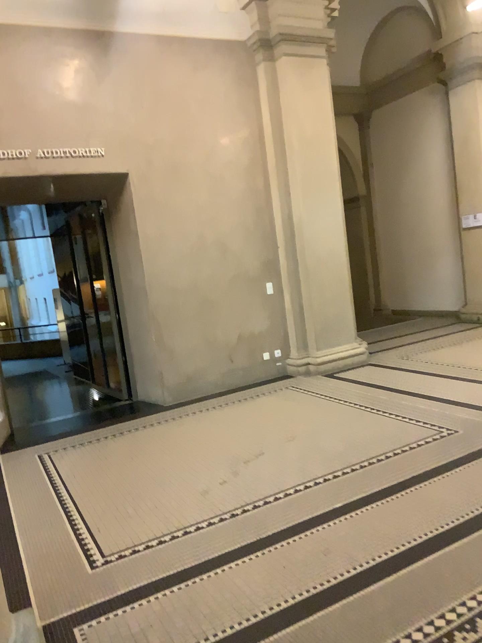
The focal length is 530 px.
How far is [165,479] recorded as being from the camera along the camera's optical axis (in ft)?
13.3

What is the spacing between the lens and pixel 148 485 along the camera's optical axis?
400cm

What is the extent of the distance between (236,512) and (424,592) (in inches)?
52.4

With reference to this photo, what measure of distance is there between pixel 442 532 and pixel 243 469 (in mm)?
1614

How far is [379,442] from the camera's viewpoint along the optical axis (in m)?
4.23

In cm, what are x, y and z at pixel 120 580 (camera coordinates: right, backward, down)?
(-62, -277, 138)

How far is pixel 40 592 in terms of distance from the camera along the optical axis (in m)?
2.73

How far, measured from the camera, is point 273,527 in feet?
10.2

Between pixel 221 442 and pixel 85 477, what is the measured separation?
1.19 metres

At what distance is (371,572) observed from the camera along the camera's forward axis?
8.34 feet

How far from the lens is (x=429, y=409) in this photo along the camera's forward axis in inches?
190

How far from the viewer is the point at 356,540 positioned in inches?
112

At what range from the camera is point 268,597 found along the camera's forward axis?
2.45 m

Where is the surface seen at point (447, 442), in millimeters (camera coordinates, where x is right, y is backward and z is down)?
(1576, -4062, 971)

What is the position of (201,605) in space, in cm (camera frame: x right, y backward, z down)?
(-18, -246, 134)
